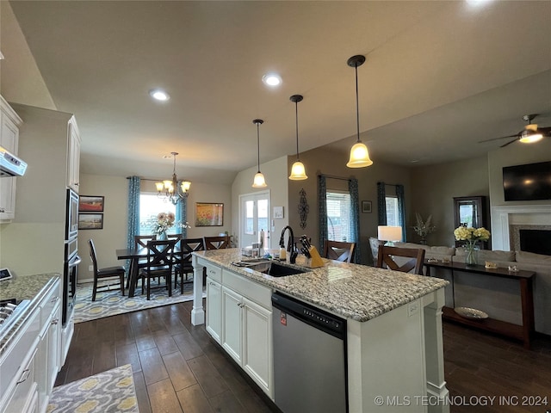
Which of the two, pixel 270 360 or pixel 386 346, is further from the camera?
pixel 270 360

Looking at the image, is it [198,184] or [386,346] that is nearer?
[386,346]

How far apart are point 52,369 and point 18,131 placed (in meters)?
1.92

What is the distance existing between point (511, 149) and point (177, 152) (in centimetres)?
706

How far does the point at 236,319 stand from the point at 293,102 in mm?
2268

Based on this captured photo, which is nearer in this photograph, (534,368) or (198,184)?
(534,368)

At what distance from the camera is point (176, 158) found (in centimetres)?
511

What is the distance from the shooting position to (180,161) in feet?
17.6

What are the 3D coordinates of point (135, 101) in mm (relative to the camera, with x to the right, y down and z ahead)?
(-1499, -1130, 2562)

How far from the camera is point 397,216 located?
7.17 metres

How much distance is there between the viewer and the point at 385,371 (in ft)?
4.07

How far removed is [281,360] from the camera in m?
1.57

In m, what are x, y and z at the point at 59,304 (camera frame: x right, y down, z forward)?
(-1.88, 0.85, 2.09)

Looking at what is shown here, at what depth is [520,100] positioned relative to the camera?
10.0ft

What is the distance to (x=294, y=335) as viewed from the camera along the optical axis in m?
1.46

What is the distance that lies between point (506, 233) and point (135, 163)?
8.30m

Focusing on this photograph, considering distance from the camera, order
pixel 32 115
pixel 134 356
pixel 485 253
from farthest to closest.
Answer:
pixel 485 253, pixel 134 356, pixel 32 115

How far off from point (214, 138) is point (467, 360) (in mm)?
4115

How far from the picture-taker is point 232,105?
8.79 feet

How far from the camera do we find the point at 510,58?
1.89 metres

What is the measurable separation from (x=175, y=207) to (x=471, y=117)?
20.8 ft

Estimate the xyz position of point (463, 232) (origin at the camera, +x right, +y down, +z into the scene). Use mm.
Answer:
(2499, 349, 3176)

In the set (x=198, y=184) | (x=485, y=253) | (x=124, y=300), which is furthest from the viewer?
(x=198, y=184)
